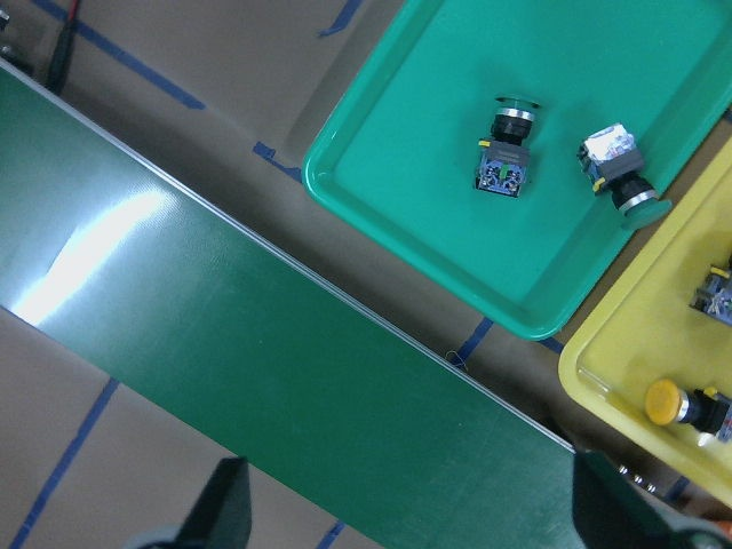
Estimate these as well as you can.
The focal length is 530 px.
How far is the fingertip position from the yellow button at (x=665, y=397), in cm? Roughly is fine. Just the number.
38
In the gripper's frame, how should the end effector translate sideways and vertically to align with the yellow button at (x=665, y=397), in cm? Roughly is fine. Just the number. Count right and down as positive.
(24, 8)
